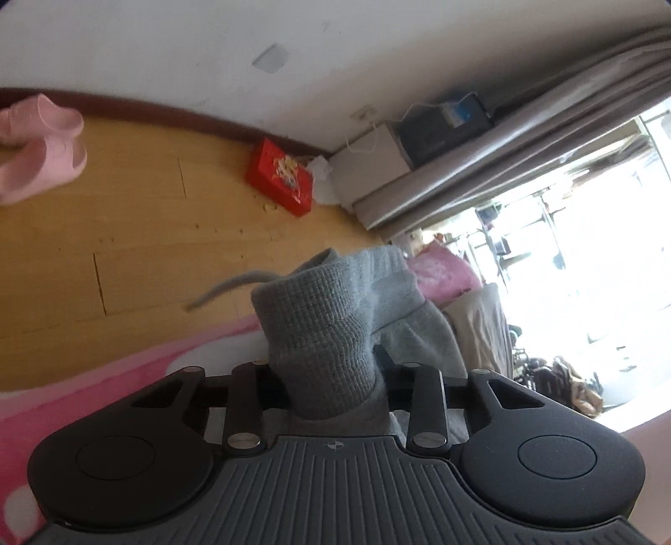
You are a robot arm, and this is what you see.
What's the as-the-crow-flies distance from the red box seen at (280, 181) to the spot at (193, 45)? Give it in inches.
20.4 inches
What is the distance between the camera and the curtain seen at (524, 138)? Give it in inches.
44.0 inches
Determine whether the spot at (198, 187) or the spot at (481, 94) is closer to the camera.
the spot at (198, 187)
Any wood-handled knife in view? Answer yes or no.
no
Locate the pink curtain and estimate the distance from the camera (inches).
The camera can't see the pink curtain from here.
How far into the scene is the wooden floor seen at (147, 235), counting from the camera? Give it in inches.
23.7 inches
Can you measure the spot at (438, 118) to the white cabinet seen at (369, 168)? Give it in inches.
15.0 inches
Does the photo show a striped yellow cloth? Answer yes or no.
no
